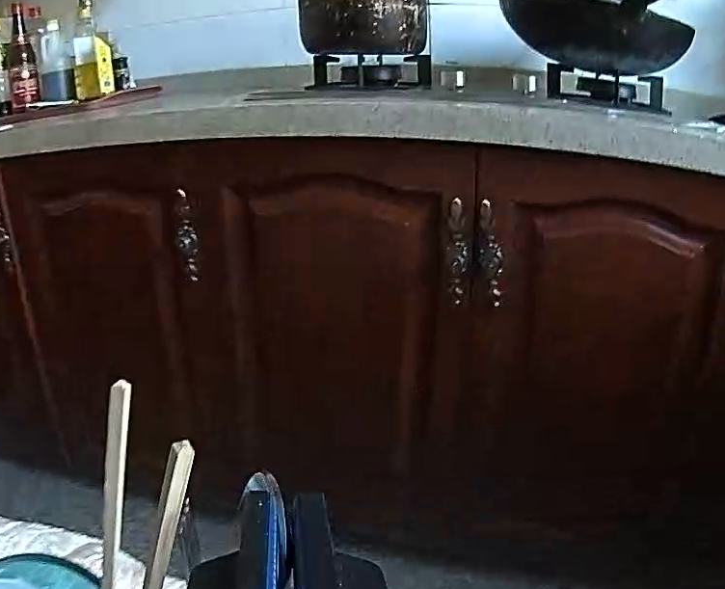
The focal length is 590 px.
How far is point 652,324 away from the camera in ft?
2.50

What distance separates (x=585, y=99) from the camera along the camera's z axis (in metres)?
0.86

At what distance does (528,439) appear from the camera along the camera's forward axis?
875 millimetres

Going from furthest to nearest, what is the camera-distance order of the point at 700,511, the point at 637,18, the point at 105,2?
the point at 105,2, the point at 700,511, the point at 637,18

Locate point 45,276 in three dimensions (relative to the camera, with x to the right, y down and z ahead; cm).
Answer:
(-57.2, -4.4, 97.5)

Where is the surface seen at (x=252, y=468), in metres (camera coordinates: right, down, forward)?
(-0.197, 0.317, 1.036)

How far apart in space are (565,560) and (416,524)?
286 millimetres

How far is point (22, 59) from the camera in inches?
44.45

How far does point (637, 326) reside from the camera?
30.31 inches

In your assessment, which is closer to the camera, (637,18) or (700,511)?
(637,18)

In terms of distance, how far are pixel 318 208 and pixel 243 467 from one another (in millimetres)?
509

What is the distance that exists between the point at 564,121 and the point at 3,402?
4.034 ft

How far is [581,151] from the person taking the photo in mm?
694

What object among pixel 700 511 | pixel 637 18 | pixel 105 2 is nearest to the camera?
pixel 637 18

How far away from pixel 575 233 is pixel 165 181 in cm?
59.1

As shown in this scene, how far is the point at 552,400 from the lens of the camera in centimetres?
84.1

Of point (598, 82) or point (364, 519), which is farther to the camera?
point (364, 519)

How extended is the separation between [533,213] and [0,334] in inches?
40.42

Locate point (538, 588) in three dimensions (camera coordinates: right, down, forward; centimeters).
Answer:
(34.3, 52.6, 97.1)

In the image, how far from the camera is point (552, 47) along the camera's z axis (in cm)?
87.4

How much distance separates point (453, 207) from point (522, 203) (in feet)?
0.30

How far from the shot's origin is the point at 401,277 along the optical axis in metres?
0.83

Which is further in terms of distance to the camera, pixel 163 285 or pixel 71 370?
pixel 71 370
